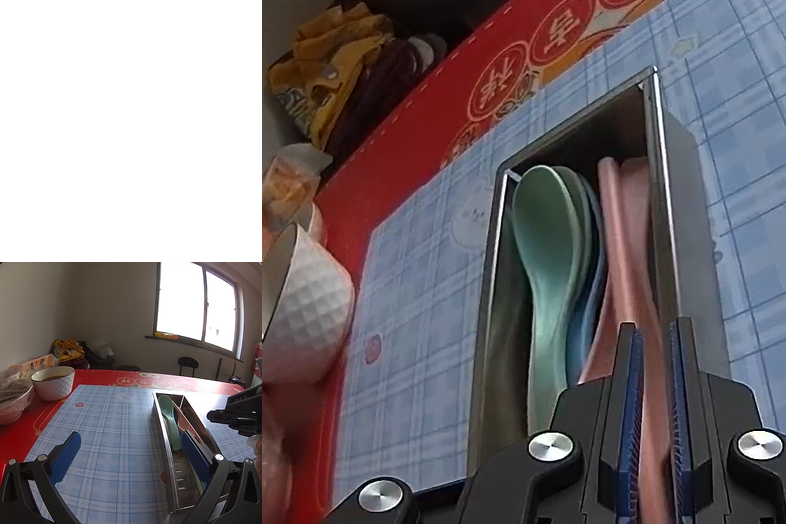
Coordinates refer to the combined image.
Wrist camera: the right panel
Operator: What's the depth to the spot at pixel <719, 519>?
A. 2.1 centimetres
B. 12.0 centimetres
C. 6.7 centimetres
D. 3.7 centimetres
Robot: C. 6.7 centimetres
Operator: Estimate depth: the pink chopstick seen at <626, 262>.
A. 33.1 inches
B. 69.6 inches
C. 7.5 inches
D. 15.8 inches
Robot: C. 7.5 inches
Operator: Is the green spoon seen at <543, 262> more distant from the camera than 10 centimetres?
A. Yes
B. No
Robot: A. Yes
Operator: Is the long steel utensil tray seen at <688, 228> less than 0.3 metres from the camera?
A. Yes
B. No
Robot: A. Yes
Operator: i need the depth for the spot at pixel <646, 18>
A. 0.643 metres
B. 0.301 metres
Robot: B. 0.301 metres
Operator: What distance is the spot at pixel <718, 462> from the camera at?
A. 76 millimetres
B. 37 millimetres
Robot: A. 76 millimetres
